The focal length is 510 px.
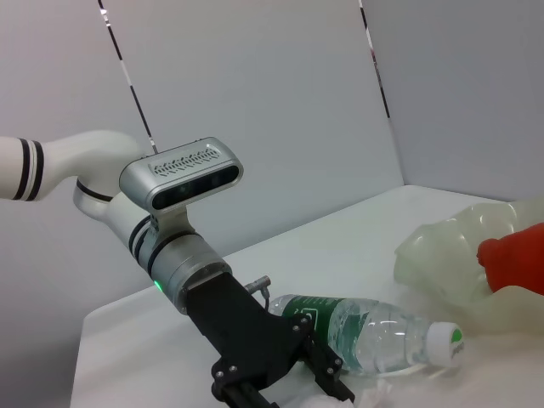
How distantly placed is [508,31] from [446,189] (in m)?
0.30

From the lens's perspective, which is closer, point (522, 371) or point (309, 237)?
point (522, 371)

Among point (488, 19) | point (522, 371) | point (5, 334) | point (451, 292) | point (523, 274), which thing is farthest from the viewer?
point (5, 334)

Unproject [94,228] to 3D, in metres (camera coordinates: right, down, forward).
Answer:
(-0.300, 0.038, 0.850)

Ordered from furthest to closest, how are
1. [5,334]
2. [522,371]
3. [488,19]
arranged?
1. [5,334]
2. [488,19]
3. [522,371]

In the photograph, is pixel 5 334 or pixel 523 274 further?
pixel 5 334

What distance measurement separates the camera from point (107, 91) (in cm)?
82.0

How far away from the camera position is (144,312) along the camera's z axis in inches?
29.74

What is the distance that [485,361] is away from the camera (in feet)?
1.34

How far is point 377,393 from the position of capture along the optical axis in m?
0.41

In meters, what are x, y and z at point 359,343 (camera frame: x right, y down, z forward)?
(0.066, 0.112, 0.416)

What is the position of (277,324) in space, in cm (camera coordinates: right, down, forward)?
(0.0, 9.0, 39.1)

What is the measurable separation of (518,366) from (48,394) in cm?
76.4

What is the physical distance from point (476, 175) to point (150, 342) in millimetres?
511

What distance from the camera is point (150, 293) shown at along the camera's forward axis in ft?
2.70

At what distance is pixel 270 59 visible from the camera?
2.841 ft

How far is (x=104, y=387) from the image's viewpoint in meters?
0.57

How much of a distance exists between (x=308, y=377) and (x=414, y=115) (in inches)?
20.95

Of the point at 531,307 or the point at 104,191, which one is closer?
the point at 531,307

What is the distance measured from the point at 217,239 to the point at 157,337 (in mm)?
280

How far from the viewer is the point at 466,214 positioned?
1.857 ft

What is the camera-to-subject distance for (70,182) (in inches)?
32.58

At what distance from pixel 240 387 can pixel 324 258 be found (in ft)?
1.30
